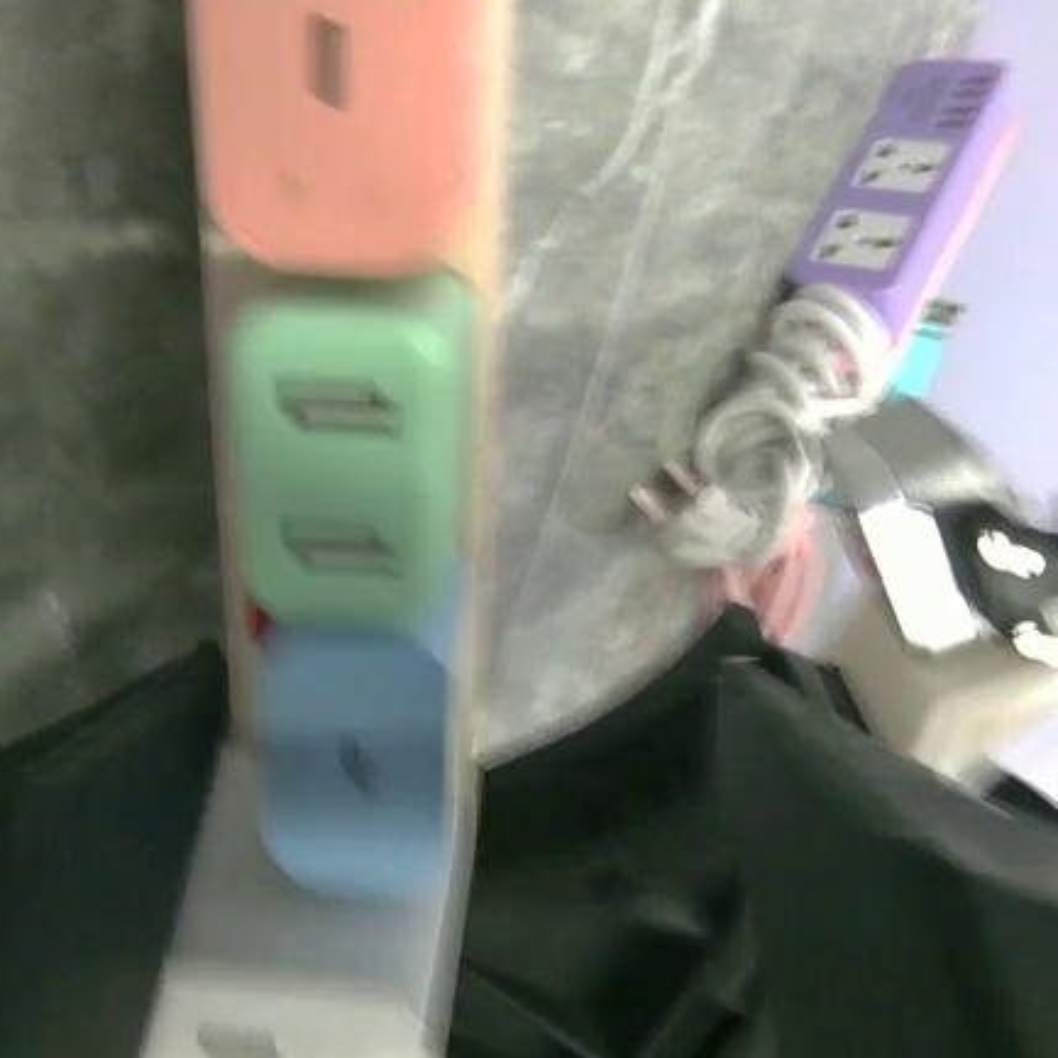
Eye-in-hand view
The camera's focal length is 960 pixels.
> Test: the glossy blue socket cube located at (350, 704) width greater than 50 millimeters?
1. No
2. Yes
1. No
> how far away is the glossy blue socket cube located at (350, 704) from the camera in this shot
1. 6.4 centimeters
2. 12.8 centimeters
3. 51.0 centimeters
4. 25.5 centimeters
2. 12.8 centimeters
